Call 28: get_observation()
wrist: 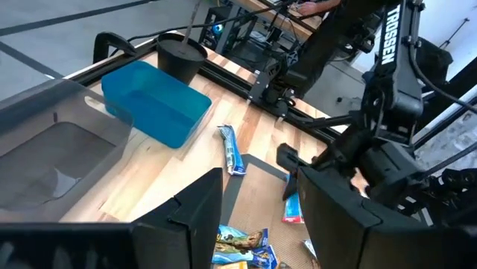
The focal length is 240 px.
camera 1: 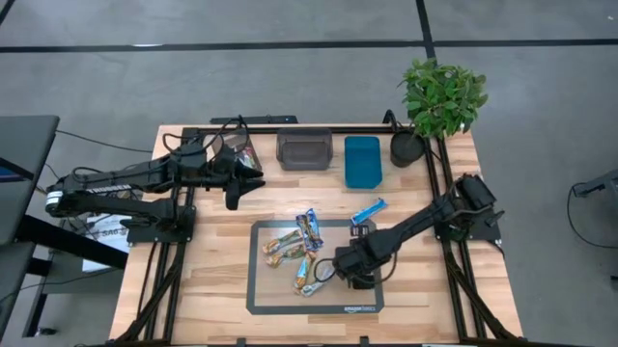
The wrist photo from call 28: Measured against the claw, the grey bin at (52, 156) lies left.
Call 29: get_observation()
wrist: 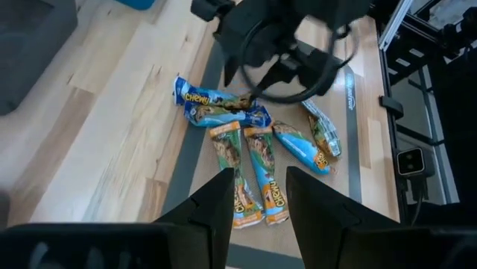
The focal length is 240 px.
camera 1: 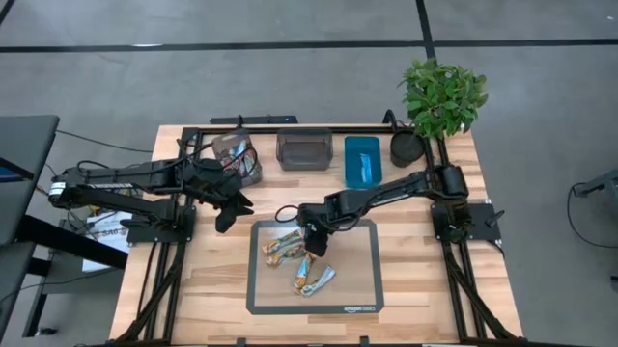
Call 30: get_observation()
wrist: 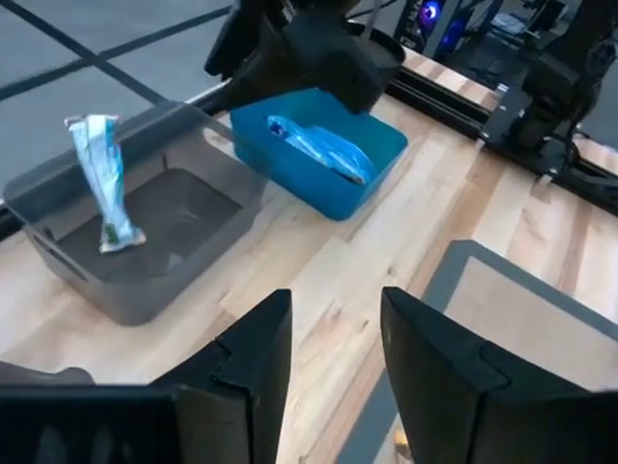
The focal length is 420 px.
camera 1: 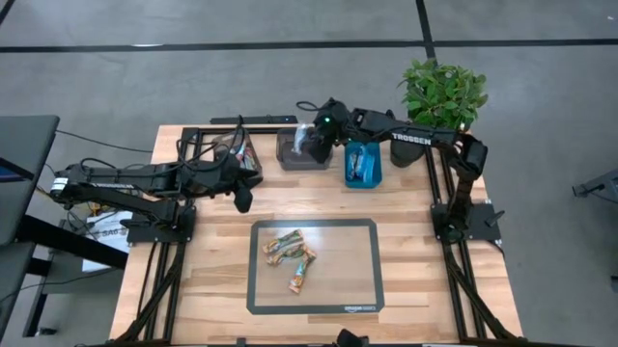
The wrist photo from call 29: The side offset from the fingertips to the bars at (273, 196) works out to 3 cm right.
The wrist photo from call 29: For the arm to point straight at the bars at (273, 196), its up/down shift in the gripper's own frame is 12 cm down.
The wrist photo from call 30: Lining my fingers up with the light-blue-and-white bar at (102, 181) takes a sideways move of 18 cm left.
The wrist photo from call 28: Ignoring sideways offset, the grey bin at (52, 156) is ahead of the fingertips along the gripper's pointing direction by 23 cm.
